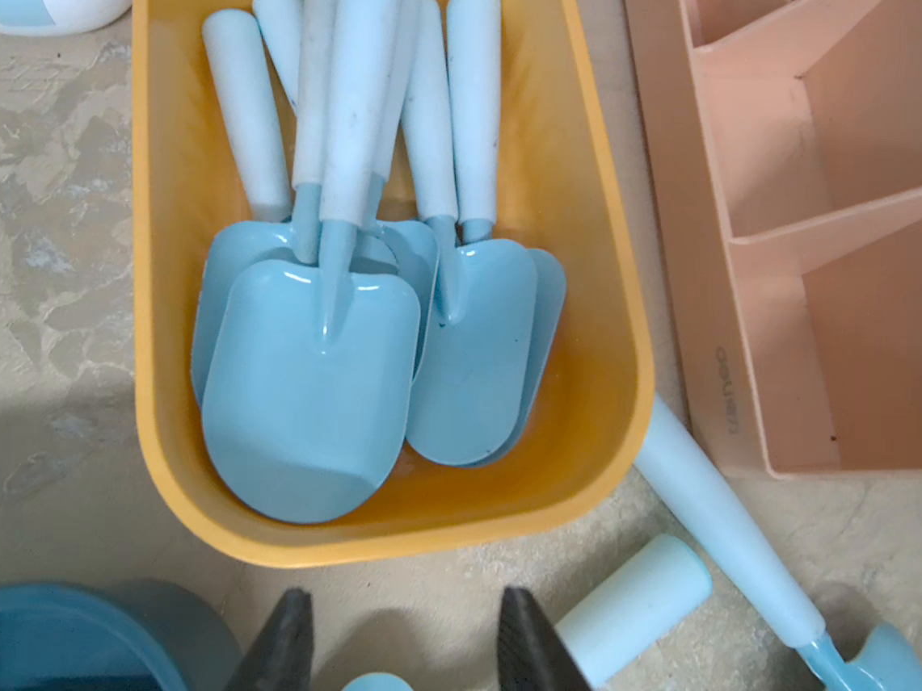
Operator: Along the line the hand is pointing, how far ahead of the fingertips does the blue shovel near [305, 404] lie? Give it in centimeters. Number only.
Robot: 10.1
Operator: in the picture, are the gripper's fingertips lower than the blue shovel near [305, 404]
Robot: yes
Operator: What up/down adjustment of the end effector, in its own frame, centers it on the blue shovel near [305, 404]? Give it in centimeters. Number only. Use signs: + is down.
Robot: 2.4
